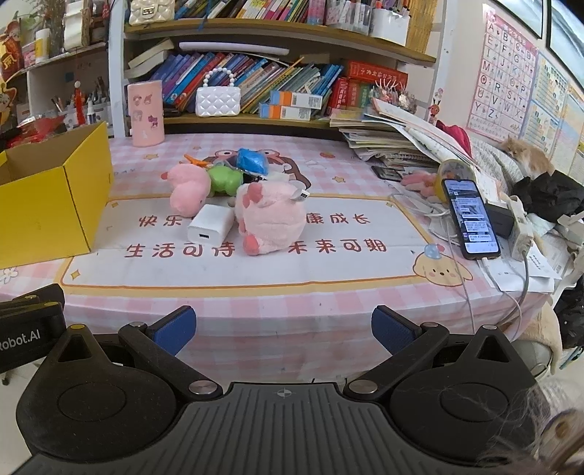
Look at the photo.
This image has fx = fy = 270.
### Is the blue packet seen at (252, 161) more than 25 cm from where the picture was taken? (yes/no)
Yes.

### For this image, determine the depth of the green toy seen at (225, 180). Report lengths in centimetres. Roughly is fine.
39

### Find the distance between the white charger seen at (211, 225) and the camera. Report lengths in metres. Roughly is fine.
0.31

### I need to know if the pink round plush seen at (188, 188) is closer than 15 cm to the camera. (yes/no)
No.

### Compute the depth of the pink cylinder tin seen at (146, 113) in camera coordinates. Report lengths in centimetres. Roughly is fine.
54

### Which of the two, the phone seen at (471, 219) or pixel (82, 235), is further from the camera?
phone seen at (471, 219)

